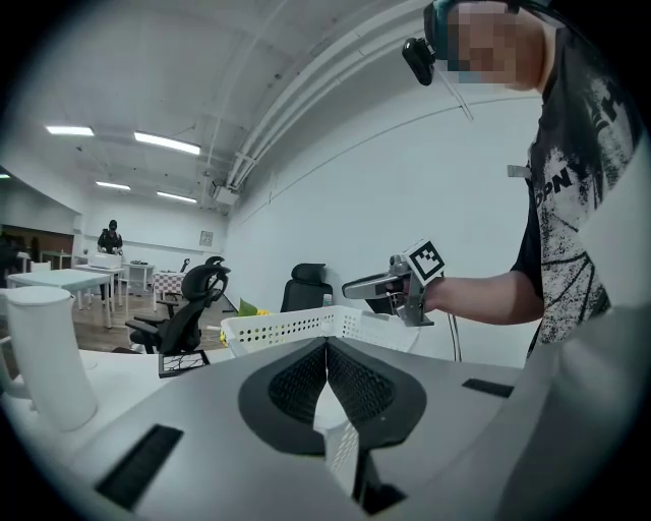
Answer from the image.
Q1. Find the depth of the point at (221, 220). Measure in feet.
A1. 17.0

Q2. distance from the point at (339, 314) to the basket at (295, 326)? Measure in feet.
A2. 0.6

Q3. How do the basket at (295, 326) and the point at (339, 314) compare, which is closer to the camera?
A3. basket at (295, 326)

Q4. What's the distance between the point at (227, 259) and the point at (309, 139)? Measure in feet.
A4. 14.4

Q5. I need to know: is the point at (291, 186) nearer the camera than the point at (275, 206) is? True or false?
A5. true

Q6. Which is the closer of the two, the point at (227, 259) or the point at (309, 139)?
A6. point at (309, 139)

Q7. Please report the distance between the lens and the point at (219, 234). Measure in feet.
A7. 16.9

